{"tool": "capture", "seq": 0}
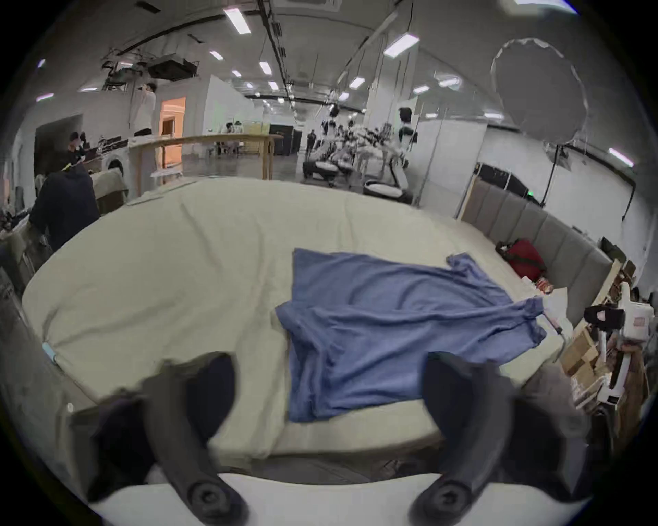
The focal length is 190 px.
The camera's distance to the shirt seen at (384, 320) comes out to 28 centimeters.
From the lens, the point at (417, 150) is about 327 centimeters away.
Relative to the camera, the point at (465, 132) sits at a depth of 207 centimeters.
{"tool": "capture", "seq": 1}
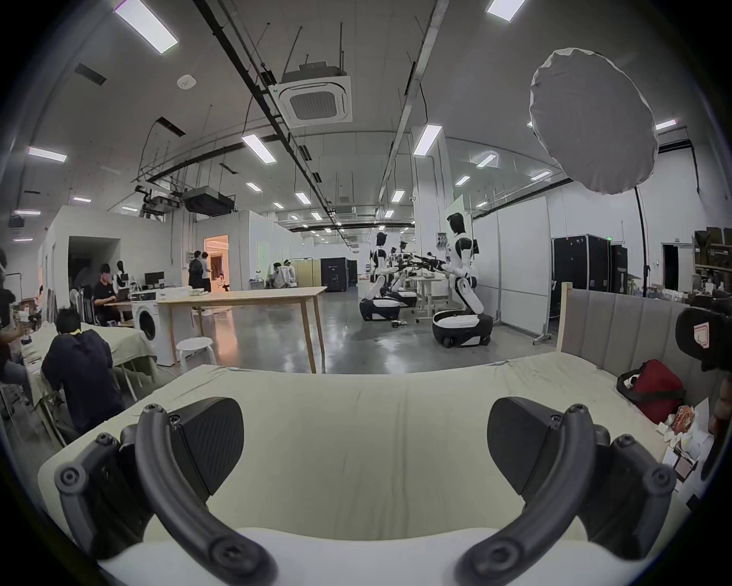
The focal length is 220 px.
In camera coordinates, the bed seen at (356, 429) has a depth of 55 centimeters.
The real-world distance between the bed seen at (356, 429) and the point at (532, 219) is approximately 298 centimeters.
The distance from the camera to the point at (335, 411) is 64 centimeters.
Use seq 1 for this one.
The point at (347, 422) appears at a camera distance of 58 centimeters.
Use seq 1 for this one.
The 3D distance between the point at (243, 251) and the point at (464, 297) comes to 647 centimeters.
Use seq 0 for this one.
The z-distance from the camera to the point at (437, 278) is 43 centimeters.
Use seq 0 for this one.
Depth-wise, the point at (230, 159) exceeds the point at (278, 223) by 474 centimeters.
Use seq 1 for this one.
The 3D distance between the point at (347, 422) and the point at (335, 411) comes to 7 centimeters.
